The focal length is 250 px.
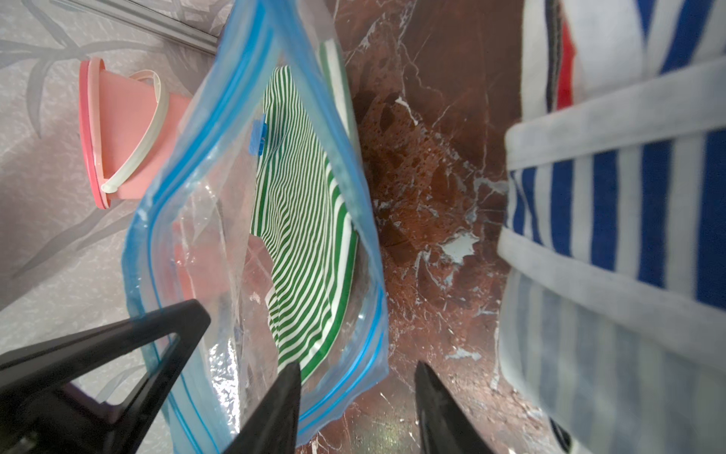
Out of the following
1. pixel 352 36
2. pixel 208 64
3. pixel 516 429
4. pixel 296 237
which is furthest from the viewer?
pixel 208 64

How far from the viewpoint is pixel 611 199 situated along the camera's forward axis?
64 millimetres

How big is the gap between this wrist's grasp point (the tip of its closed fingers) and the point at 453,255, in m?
0.09

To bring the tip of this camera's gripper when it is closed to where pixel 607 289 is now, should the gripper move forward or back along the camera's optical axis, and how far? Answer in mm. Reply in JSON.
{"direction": "back", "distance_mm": 29}

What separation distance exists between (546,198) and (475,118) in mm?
76

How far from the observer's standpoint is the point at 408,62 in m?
0.17

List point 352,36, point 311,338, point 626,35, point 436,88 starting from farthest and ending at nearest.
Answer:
point 352,36, point 311,338, point 436,88, point 626,35

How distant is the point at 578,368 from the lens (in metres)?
0.08

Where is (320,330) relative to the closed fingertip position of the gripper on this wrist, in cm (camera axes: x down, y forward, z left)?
(1.8, 9.1, 2.5)

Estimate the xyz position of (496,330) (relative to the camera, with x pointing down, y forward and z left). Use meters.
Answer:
(0.049, 0.131, -0.073)

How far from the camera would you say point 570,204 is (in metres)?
0.07

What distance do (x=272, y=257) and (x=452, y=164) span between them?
0.24m

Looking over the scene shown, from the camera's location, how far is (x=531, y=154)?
3.14 inches

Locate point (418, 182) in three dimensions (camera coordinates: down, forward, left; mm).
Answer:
(-28, 163, -41)

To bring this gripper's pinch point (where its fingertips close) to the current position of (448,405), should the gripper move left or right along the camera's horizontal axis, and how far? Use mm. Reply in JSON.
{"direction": "right", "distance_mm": 26}

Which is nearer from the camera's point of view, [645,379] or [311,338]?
[645,379]

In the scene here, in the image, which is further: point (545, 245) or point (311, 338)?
point (311, 338)

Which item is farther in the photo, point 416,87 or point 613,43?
point 416,87

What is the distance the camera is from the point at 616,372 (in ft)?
0.23

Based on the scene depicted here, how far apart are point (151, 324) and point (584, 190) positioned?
0.579 feet

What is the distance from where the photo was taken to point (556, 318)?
81mm

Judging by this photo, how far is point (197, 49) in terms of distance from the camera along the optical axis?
22.68 inches

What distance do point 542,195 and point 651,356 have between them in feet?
0.14

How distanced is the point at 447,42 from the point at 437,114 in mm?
37

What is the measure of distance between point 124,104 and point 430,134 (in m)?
0.45

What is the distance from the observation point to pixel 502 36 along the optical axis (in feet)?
0.41

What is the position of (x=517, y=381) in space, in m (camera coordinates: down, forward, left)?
(0.053, 0.095, -0.061)
